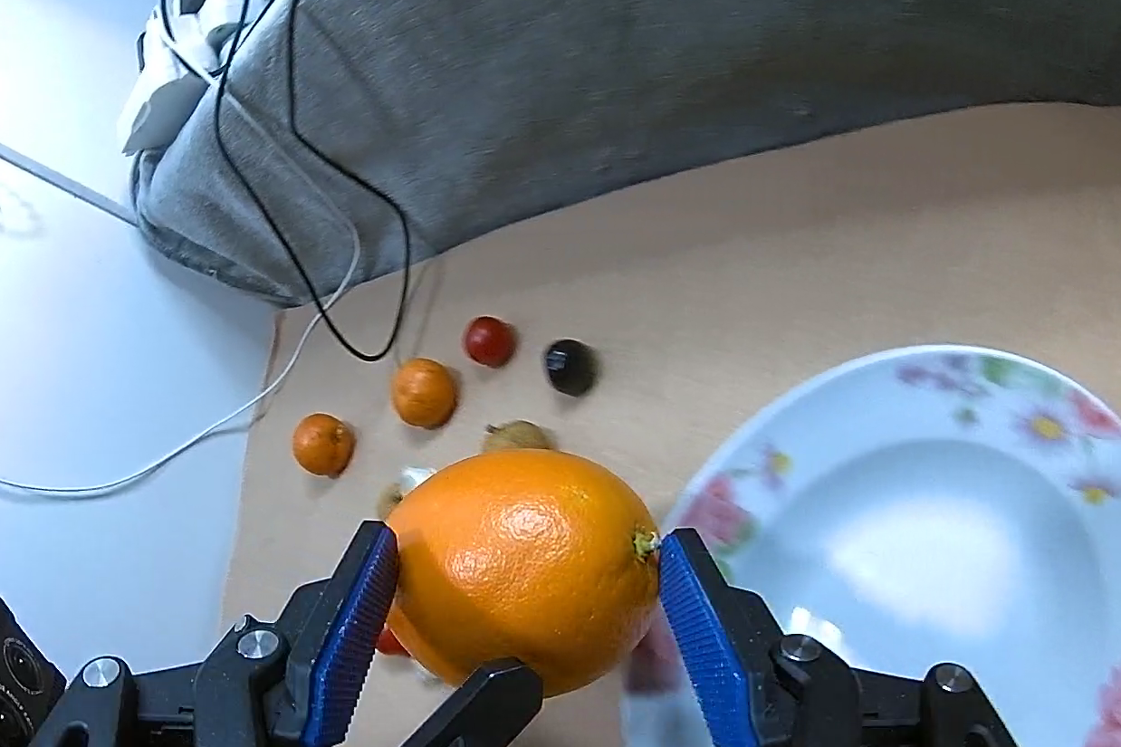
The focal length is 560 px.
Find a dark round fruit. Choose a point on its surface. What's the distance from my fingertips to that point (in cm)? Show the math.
Where the fingertips would meet: at (524, 551), depth ≈ 12.9 cm
Dark round fruit: at (569, 360), depth ≈ 24.2 cm
Forward = object depth − fingertip depth = 24.2 − 12.9 = 11.3 cm
Right of the fingertips ≈ 2.0 cm
Down from the fingertips ≈ -5.2 cm
Total distance = √(forward² + right² + down²) = √(11.3² + 2.0² + (-5.2)²) = 12.6 cm
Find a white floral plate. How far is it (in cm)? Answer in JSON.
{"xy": [921, 508], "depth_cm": 13.8}
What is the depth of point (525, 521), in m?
0.13
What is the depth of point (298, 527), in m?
0.38
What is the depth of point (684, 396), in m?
0.22
